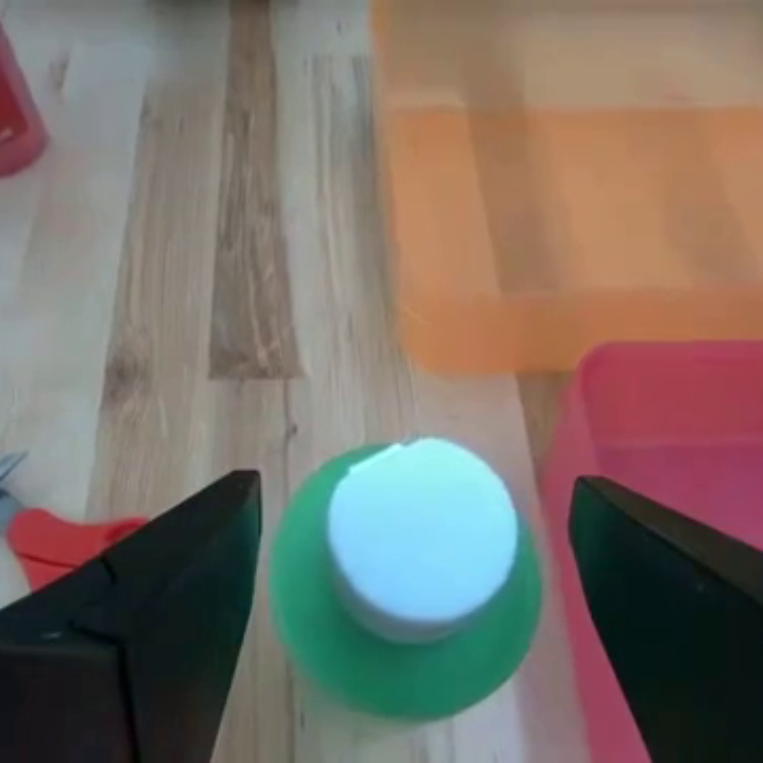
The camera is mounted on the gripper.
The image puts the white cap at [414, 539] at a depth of 10 cm.
